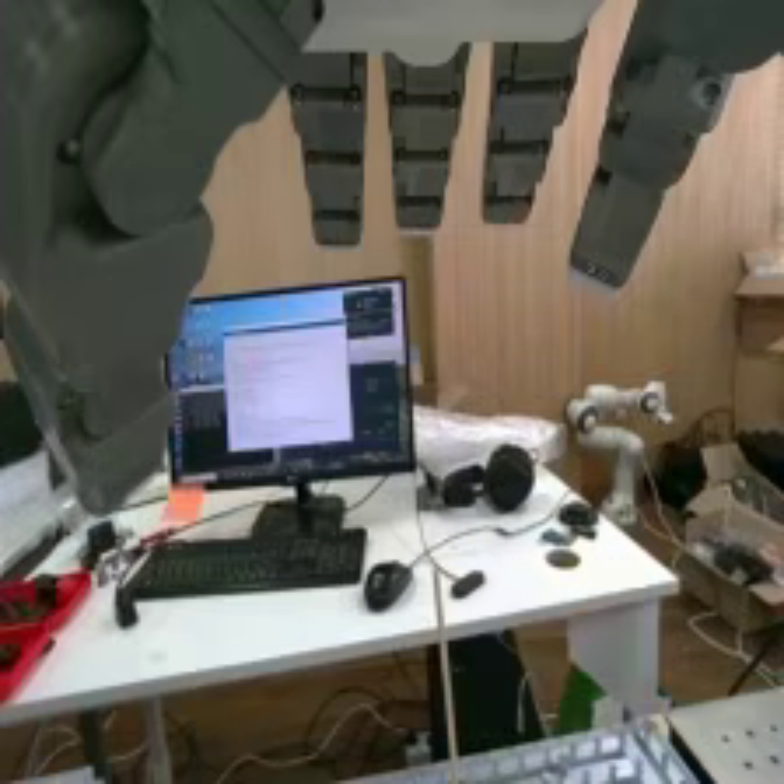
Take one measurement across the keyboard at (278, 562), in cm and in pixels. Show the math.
Actual span: about 43.9 cm
Opposite edges: (136, 573), (363, 556)
Span in pixels = sqrt((363 - 136)^2 + (573 - 556)^2) = 228 px
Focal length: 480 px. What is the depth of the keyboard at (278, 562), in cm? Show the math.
Distance = focal length * actual span / span in pixels = 480 * 43.9 / 228 = 92.4 cm
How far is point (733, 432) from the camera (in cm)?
304.7
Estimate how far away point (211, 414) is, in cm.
106.1
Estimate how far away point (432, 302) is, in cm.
265.4
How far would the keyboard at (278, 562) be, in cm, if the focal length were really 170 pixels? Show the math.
Distance = focal length * actual span / span in pixels = 170 * 43.9 / 228 = 32.7 cm
